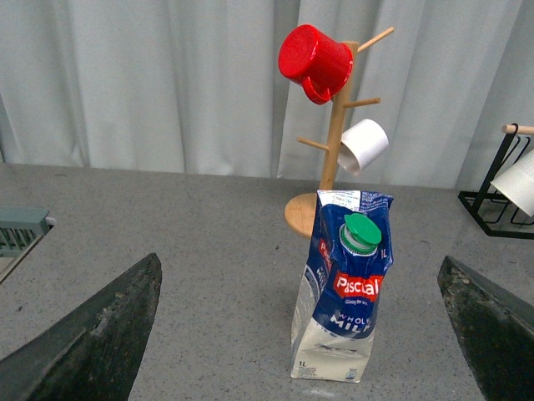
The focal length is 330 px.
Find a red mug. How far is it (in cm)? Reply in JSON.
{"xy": [315, 62], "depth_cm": 39.0}
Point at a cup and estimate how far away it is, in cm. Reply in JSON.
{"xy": [364, 141], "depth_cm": 51.1}
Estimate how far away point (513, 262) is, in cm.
53.0
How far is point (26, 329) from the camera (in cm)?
38.5
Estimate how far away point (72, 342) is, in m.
0.064
